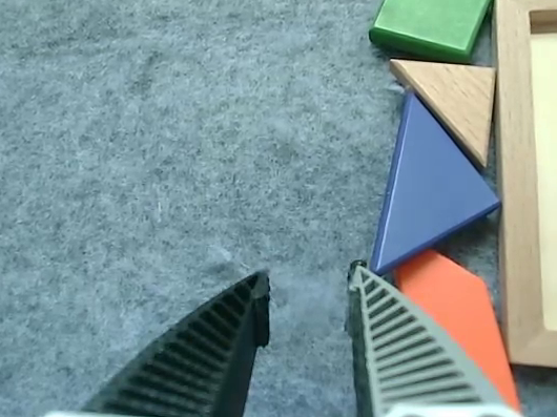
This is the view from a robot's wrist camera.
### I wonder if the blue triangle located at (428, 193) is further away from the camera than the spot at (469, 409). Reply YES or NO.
YES

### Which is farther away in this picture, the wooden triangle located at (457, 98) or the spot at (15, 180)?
the spot at (15, 180)

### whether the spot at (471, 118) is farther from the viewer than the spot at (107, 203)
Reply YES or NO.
NO

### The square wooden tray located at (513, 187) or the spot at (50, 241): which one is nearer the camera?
the square wooden tray located at (513, 187)

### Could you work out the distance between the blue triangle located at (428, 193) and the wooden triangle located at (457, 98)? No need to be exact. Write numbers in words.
three centimetres

